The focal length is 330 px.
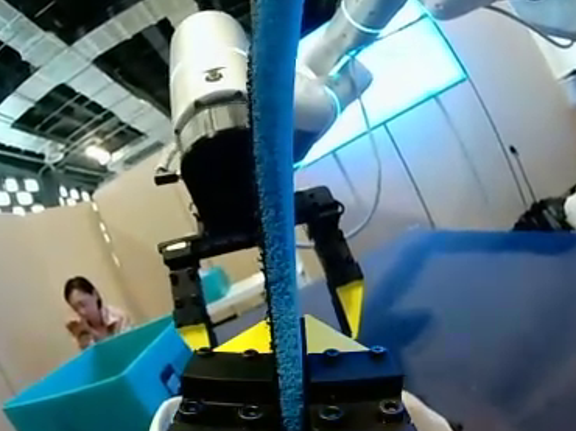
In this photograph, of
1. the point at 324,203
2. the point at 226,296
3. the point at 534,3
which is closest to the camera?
the point at 324,203

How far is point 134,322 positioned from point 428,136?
269.2cm

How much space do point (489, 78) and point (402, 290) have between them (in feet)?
7.433

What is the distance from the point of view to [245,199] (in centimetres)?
22.5

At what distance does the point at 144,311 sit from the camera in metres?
2.471

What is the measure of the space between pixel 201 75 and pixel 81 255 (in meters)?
2.591

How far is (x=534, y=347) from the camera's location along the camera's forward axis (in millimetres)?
239

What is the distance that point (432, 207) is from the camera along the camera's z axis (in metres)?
2.125

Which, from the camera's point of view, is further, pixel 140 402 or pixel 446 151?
pixel 446 151

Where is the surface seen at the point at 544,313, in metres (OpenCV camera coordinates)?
(0.284, 0.116, 0.274)

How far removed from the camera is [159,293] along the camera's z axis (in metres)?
2.442

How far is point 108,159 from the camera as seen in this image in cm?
698.0

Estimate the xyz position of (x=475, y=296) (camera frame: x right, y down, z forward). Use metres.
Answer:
(0.270, 0.122, 0.412)

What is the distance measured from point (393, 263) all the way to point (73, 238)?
2.479 metres

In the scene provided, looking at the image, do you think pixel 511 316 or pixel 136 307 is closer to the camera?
pixel 511 316

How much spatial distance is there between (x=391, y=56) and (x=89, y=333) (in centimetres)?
209.1

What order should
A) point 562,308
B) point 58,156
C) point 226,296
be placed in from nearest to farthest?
point 562,308 → point 226,296 → point 58,156

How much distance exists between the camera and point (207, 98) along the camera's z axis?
0.250 m

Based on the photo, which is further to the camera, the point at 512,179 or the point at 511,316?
the point at 512,179

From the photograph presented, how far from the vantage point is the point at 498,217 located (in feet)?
6.799

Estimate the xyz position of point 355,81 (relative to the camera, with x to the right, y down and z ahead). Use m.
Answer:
(0.147, -0.289, 0.662)

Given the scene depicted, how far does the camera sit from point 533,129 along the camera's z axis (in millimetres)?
1984

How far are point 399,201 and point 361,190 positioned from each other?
0.885ft
